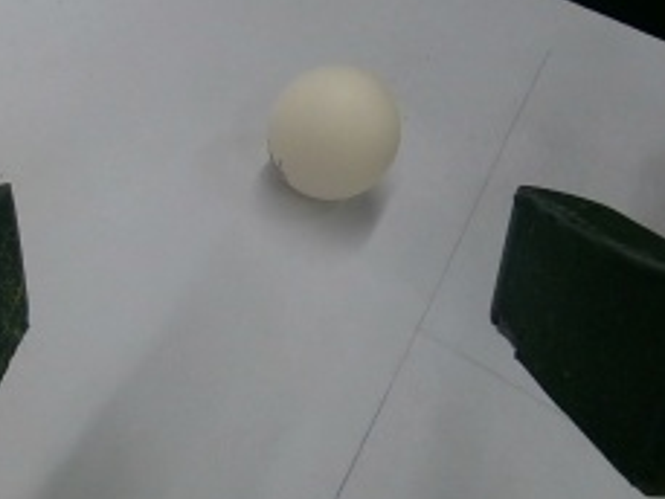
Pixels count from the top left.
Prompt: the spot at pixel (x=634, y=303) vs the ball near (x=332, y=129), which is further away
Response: ball near (x=332, y=129)

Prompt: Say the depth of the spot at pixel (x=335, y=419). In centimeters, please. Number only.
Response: 15.9

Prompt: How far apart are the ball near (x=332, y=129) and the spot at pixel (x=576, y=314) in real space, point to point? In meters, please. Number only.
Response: 0.103

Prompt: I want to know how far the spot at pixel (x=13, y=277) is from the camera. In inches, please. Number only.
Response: 3.5

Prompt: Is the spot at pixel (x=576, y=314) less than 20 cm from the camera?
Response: Yes

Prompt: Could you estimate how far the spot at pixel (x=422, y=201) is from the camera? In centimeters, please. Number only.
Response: 22.3

